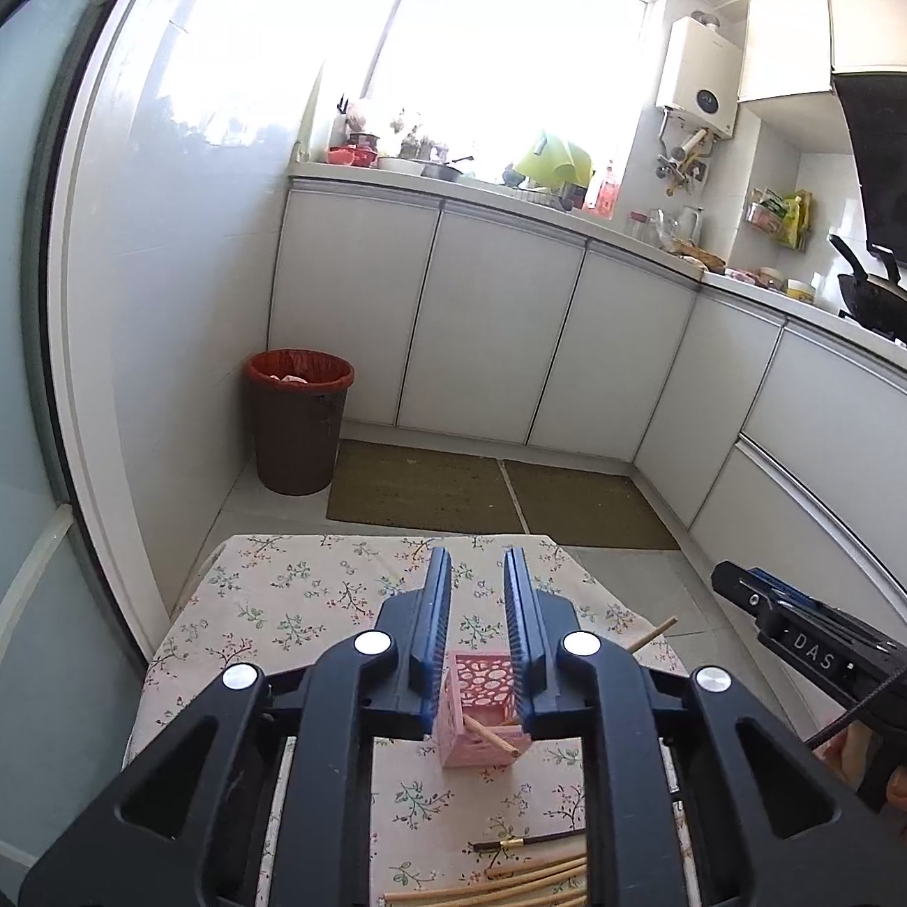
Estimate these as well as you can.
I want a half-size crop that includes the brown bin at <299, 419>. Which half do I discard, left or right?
right
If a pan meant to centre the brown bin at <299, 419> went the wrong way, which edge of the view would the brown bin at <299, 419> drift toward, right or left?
left
